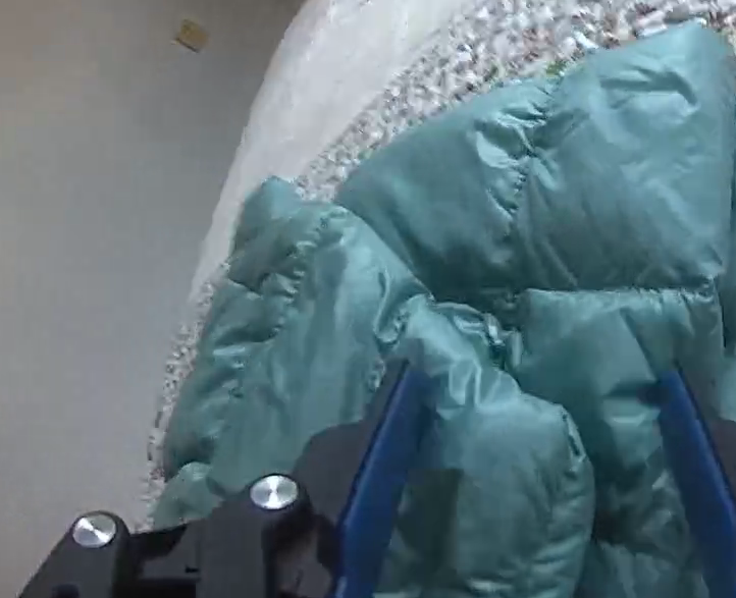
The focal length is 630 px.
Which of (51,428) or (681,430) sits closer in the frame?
(681,430)

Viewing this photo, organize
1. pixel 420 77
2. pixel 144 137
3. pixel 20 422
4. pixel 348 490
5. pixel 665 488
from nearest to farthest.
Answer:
1. pixel 348 490
2. pixel 665 488
3. pixel 420 77
4. pixel 20 422
5. pixel 144 137

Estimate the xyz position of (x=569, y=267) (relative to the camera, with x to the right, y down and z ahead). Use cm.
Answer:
(4.7, -0.7, 14.2)

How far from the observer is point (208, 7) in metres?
1.67

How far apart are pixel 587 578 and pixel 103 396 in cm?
133.1

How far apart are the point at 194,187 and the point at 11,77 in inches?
22.38

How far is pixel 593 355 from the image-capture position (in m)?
0.13

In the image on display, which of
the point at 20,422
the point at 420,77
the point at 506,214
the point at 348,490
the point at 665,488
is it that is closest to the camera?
the point at 348,490

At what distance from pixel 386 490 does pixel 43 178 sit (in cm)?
146.9

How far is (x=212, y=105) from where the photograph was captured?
64.12 inches

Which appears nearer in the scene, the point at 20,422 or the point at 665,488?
the point at 665,488

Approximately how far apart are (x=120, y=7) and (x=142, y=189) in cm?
53.7

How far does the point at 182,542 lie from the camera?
81mm

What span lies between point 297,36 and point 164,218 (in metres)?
0.65

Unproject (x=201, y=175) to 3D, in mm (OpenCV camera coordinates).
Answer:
(-443, -302, 1568)

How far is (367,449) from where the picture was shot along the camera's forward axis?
0.314ft

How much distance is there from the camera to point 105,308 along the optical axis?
1.34 meters

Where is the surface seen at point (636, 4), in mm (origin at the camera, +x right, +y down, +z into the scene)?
(123, -141, 253)

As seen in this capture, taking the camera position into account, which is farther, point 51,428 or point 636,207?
point 51,428

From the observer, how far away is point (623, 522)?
121 millimetres

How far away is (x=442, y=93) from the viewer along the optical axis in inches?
15.92

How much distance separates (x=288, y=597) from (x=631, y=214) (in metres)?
0.11

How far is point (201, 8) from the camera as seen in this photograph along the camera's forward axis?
5.443ft
